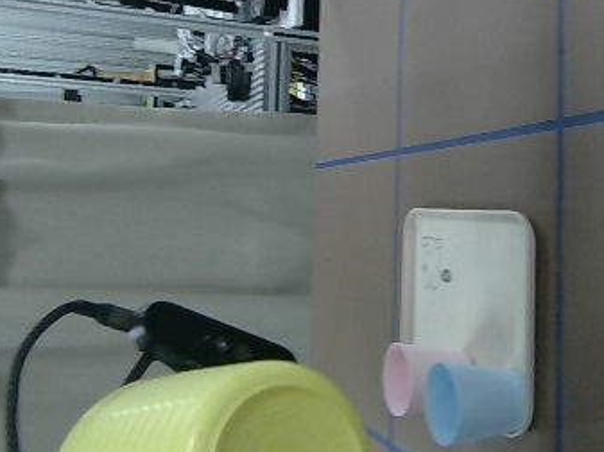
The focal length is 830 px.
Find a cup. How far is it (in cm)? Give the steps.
Position in the image: (477, 402)
Endpoints: (427, 404), (527, 404)
Size in pixels = 527 − 427 = 100 px
Actual size ≈ 9.7 cm
Depth = focal length × actual size ÷ size in pixels = 830 × 9.7 ÷ 100 = 80.5 cm
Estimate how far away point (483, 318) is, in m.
0.90
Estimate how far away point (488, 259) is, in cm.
89.3
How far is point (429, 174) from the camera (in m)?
1.06
